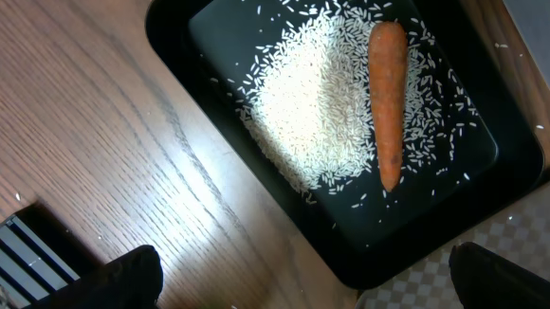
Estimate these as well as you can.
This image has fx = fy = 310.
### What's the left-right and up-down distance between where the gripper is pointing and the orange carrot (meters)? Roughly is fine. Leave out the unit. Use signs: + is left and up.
(-0.06, 0.01)

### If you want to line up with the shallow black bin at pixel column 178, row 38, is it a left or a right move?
left

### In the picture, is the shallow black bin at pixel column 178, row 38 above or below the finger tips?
above

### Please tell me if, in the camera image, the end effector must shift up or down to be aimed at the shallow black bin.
up

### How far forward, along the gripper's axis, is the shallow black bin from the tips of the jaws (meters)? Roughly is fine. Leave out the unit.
0.18

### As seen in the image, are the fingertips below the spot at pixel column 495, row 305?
no

